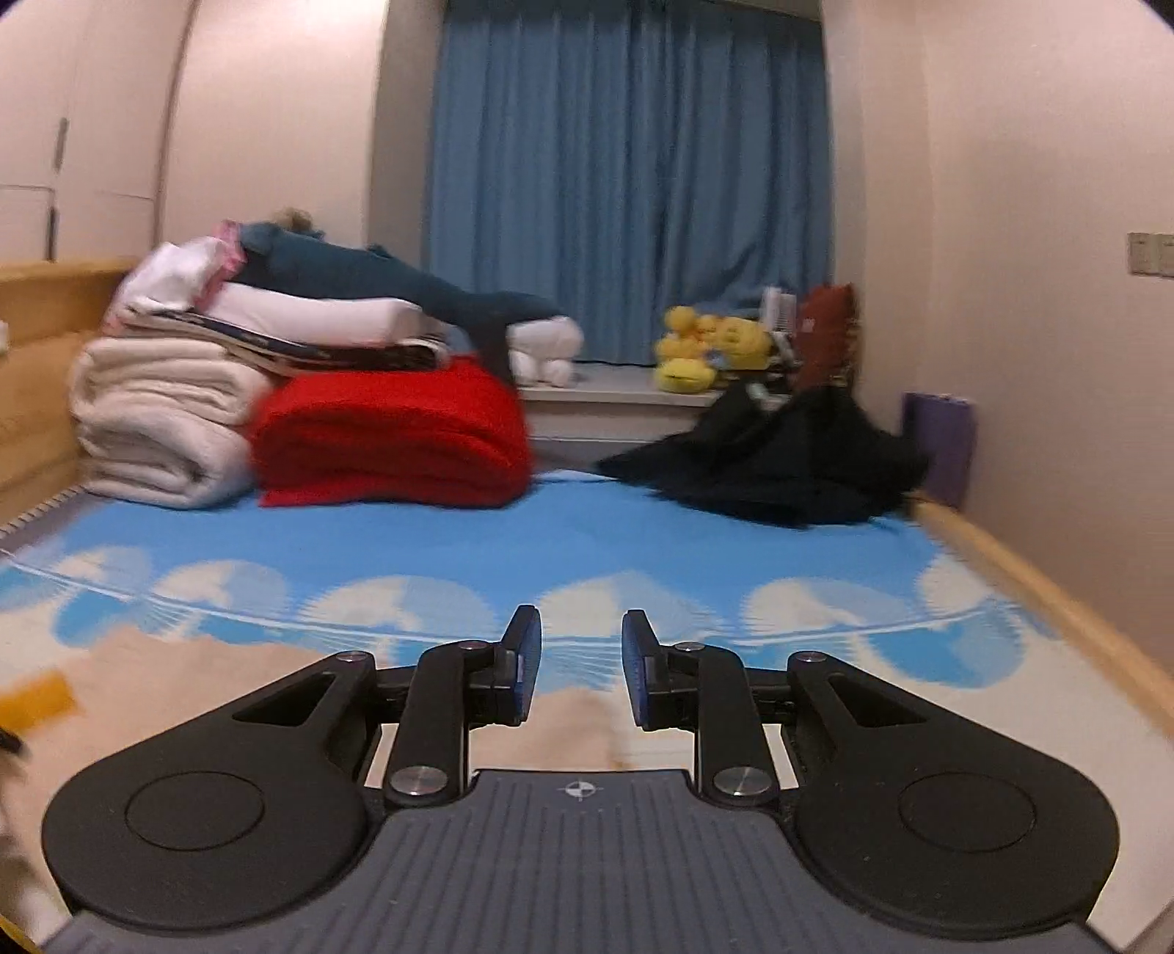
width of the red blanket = 0.248 m
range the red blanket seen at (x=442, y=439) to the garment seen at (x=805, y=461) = 0.686 m
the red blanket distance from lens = 0.964 m
